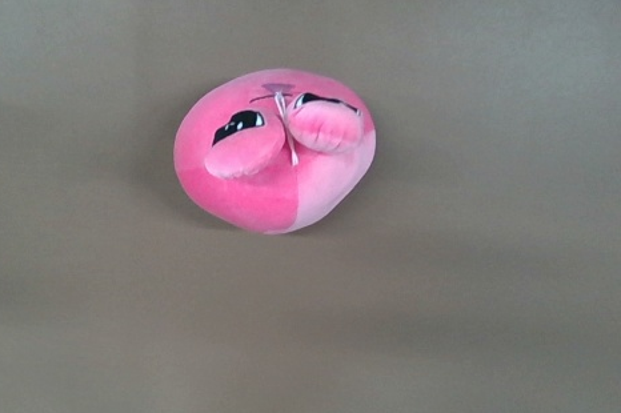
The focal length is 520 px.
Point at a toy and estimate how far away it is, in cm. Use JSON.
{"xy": [273, 145], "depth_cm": 36.1}
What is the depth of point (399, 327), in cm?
62.6
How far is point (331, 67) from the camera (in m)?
0.528
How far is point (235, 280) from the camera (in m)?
0.607
